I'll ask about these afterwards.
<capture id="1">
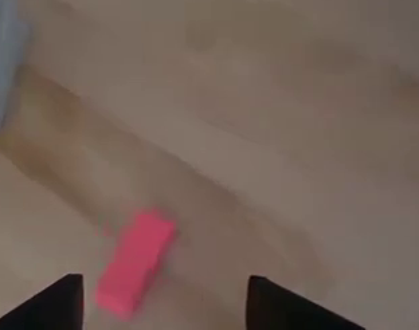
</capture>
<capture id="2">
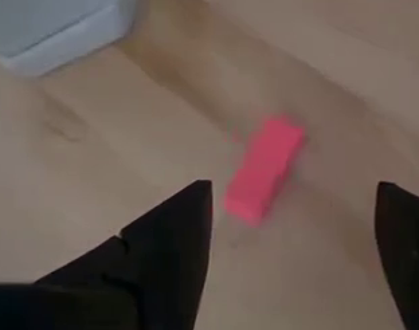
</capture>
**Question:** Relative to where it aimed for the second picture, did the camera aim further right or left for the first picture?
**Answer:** right

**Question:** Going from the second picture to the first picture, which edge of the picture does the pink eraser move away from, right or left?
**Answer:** right

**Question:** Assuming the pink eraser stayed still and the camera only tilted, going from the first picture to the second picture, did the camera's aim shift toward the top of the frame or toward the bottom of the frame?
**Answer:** toward the bottom of the frame

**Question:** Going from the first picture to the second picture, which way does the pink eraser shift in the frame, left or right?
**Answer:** right

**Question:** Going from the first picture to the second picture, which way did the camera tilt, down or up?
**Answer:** down

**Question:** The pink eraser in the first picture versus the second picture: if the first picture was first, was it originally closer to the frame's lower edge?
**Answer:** yes

